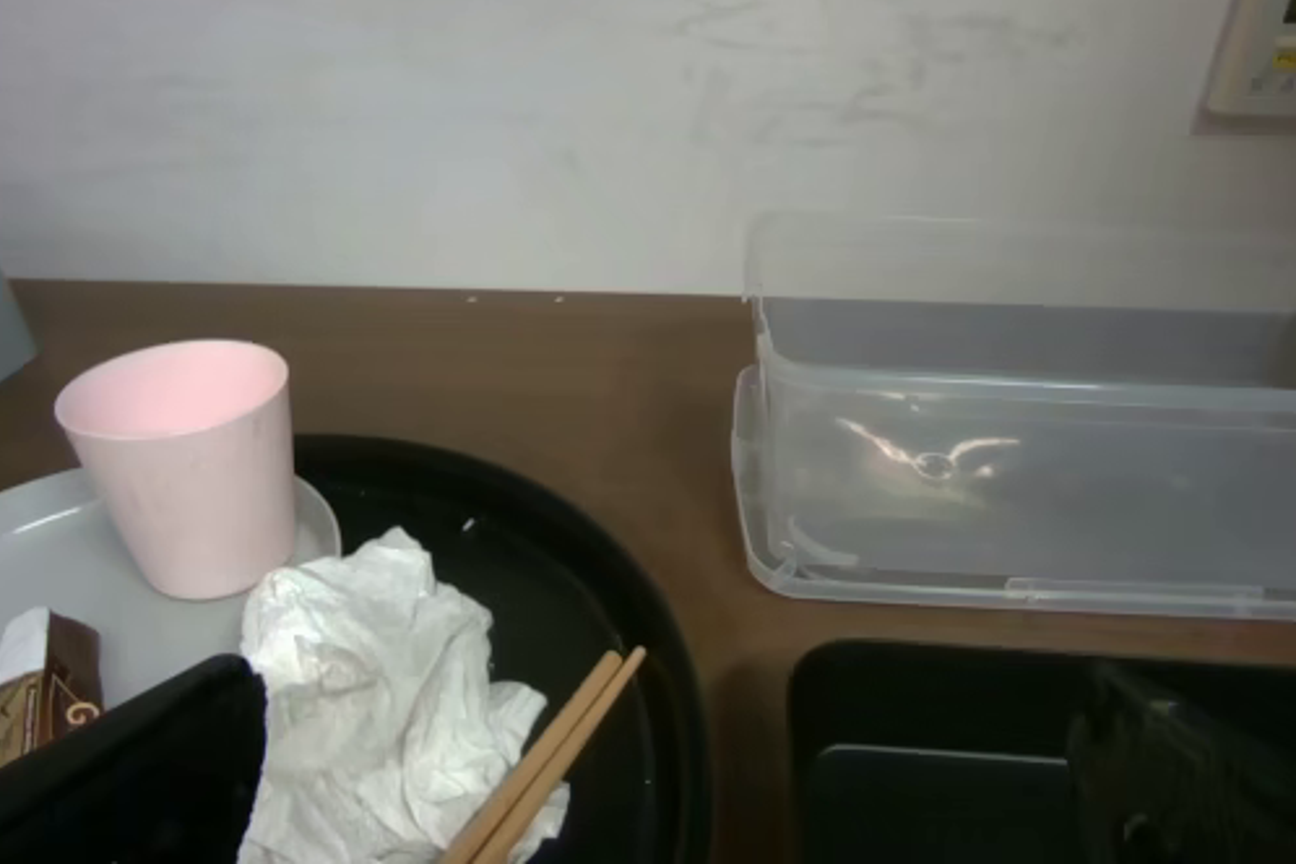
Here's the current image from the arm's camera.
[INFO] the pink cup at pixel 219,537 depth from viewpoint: 31.5 cm.
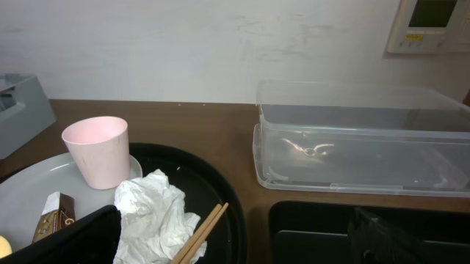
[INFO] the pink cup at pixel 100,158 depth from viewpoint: 29.6 cm.
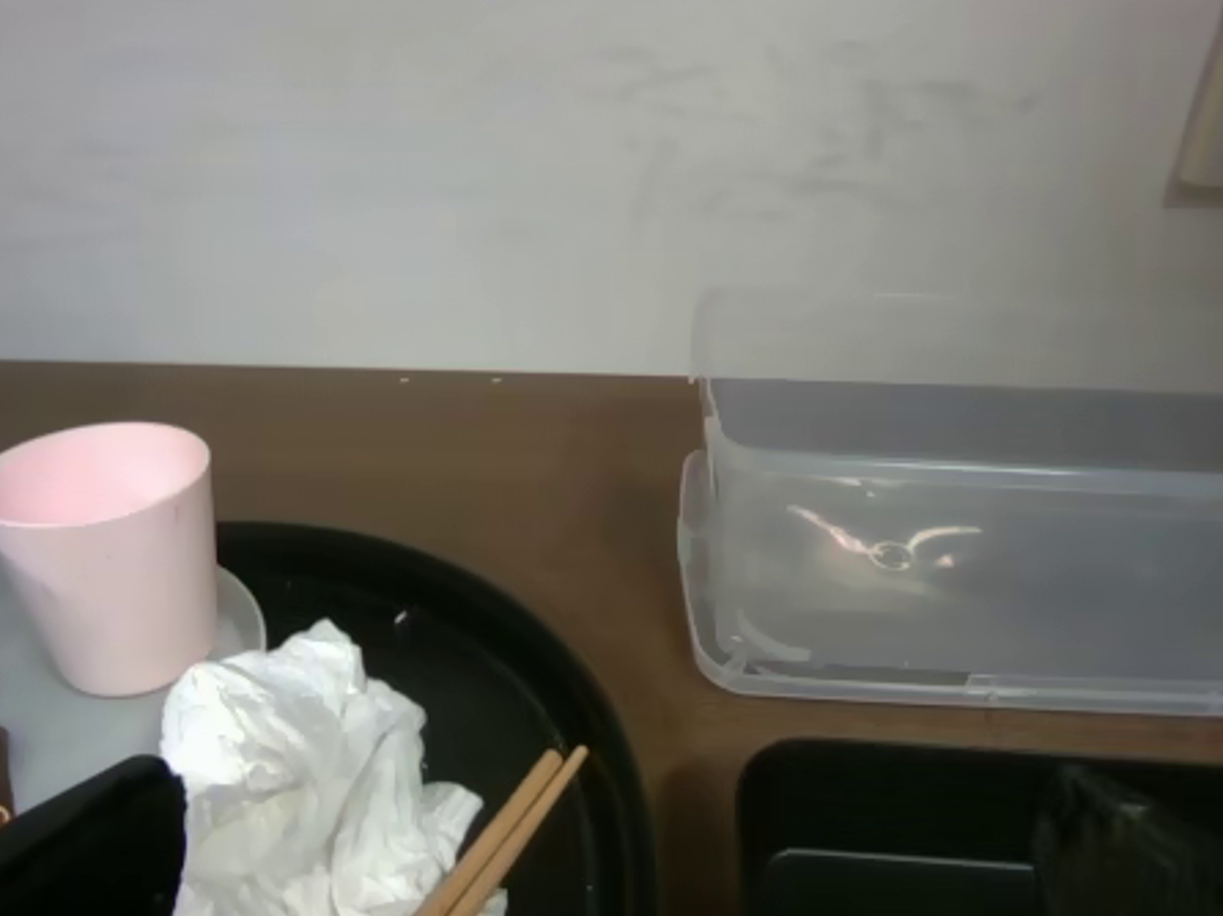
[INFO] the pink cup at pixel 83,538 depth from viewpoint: 28.4 cm.
